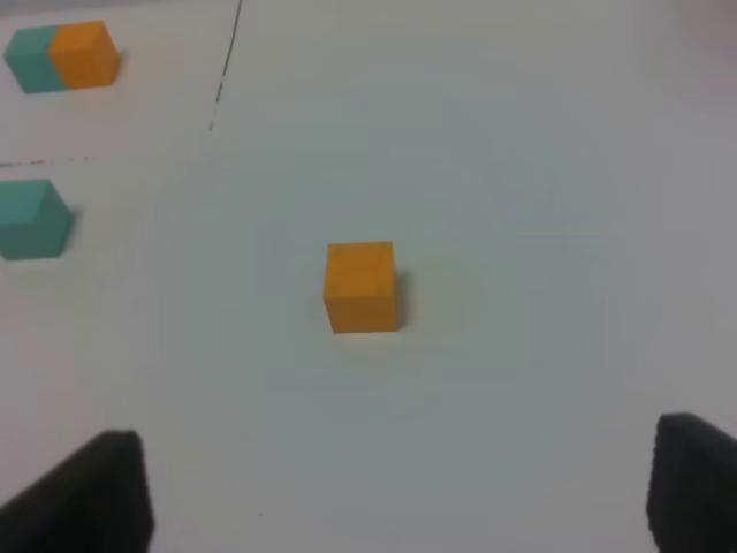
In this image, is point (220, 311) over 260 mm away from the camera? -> Yes.
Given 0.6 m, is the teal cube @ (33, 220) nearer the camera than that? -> Yes.
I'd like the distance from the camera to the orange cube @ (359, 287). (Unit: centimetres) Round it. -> 40
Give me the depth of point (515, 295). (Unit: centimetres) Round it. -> 44
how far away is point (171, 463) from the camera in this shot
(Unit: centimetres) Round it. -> 39
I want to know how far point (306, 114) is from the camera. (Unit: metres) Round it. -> 0.58
